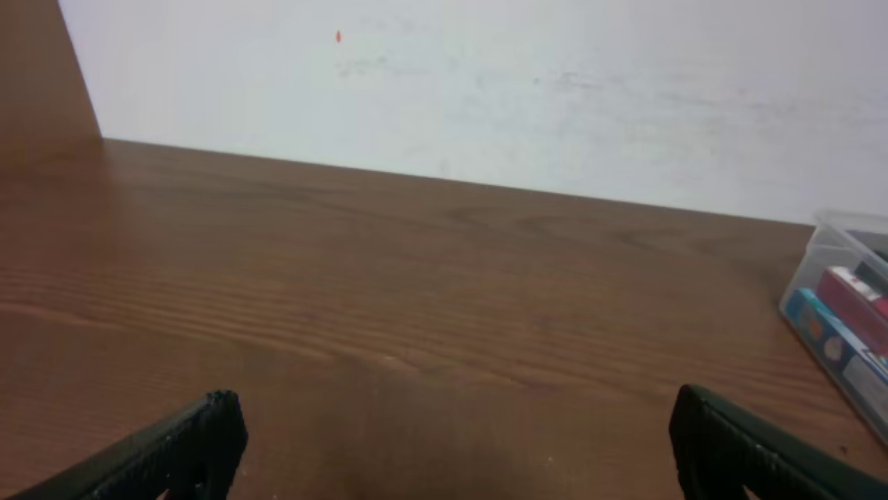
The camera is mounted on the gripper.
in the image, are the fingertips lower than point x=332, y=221 Yes.
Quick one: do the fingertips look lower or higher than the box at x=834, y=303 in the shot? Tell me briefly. In the shot, the fingertips appear lower than the box at x=834, y=303.
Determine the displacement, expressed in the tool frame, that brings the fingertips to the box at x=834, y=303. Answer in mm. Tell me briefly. Move 323 millimetres right, 130 millimetres down and 245 millimetres forward.
